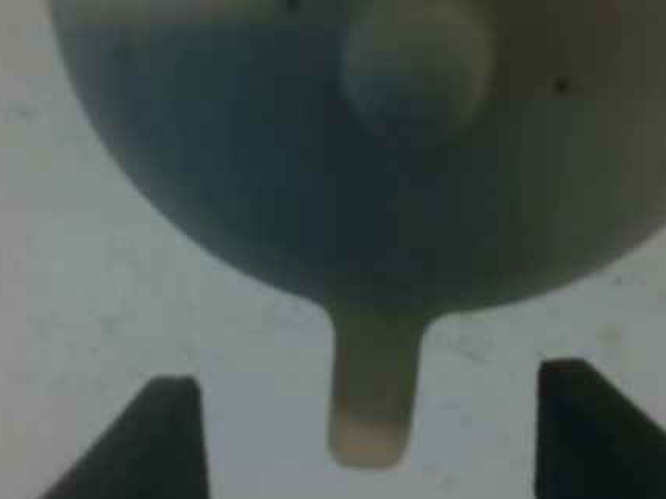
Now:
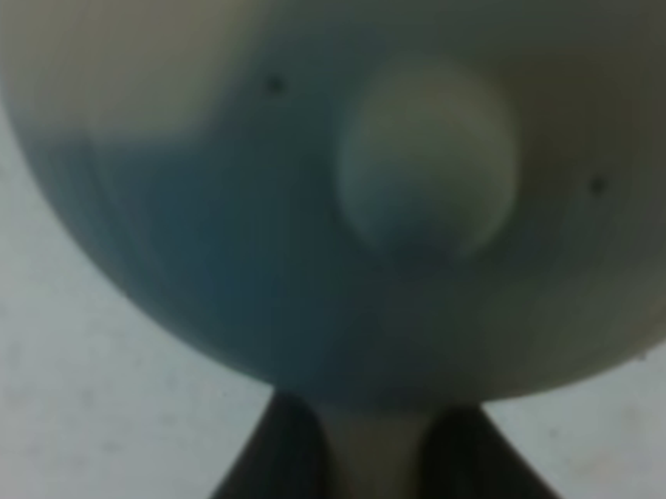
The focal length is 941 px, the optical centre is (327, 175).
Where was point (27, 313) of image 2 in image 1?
[53, 246]
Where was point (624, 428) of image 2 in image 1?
[604, 345]
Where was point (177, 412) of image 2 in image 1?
[192, 338]
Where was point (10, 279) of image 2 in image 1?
[38, 214]
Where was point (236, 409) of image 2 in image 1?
[246, 334]
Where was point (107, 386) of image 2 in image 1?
[128, 314]
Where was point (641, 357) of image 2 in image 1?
[618, 277]
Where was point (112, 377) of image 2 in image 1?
[132, 305]
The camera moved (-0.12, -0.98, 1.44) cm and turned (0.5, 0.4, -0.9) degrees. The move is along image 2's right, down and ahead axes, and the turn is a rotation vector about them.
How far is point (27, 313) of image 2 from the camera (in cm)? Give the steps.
Same point in image 1: (53, 246)
Lens distortion: small
Without the rotation = (53, 246) rotated by (-0.5, -0.4, 0.9) degrees = (45, 250)
Disparity in y = 250 − 313 = -63 px
Pixels from centre = 250 − 175 = 75 px
Depth = (focal length × move down − pixels from centre × move ahead) / disparity = (941 × (-0.98) − 75 × 1.44) / (-63) = (-922.18 − 108) / (-63) = -1030.18 / (-63) = 16.4 cm
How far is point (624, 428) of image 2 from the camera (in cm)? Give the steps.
Same point in image 1: (604, 345)
Lens distortion: small
Without the rotation = (604, 345) rotated by (-0.5, -0.4, 0.9) degrees = (595, 357)
Disparity in y = 357 − 428 = -71 px
Pixels from centre = 357 − 175 = 182 px
Depth = (focal length × move down − pixels from centre × move ahead) / disparity = (941 × (-0.98) − 182 × 1.44) / (-71) = (-922.18 − 262.08) / (-71) = -1184.26 / (-71) = 16.7 cm
